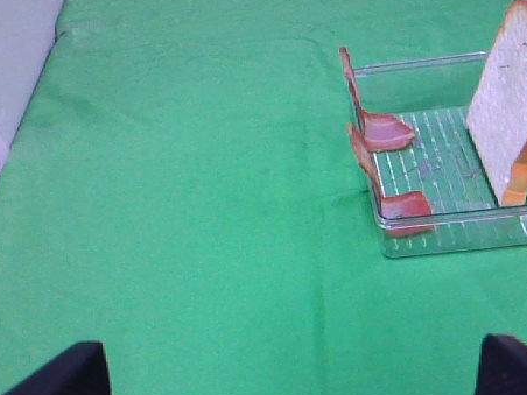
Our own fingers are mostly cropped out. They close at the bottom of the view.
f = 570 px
Q: lateral offset of the bacon at column 380, row 131 from the end effector's fingertips.
A. 3.5 in left B. 3.5 in right

B. 3.5 in right

how far forward must the claw go to be level with the bacon at column 380, row 131
A. 122.8 in B. 16.7 in C. 63.1 in D. 32.4 in

B. 16.7 in

